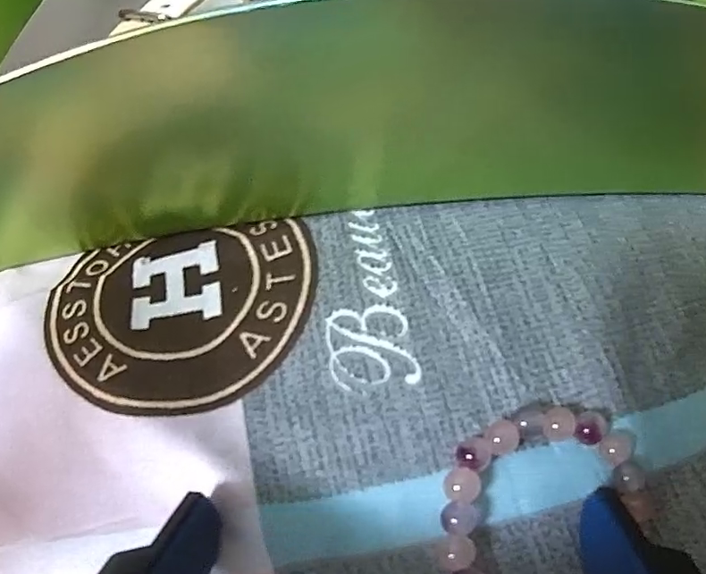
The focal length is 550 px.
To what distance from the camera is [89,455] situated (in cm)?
12.6

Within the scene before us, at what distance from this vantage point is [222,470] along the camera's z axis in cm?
12.2

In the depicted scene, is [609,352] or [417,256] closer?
[609,352]

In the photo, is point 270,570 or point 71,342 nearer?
point 270,570

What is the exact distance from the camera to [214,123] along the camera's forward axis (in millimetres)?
129

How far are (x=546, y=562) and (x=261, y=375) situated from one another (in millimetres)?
82

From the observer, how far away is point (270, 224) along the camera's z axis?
0.164 metres

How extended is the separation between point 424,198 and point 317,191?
0.102 ft

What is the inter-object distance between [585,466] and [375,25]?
0.109m

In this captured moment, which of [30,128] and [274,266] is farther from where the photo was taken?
[274,266]

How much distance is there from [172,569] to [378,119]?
110 millimetres

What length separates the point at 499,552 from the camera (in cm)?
10.6

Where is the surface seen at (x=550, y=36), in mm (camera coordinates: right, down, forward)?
(43, -58, 110)

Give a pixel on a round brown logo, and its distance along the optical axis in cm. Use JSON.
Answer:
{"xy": [183, 312], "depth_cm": 14.9}

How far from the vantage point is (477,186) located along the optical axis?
6.12 inches

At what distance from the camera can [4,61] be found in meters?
0.180

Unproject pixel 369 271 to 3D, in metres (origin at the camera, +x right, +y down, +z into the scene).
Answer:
(0.004, -0.004, 0.150)

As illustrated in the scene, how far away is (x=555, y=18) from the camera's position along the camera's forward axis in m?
0.105

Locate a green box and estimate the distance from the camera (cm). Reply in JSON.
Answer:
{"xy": [362, 115], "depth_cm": 13.1}
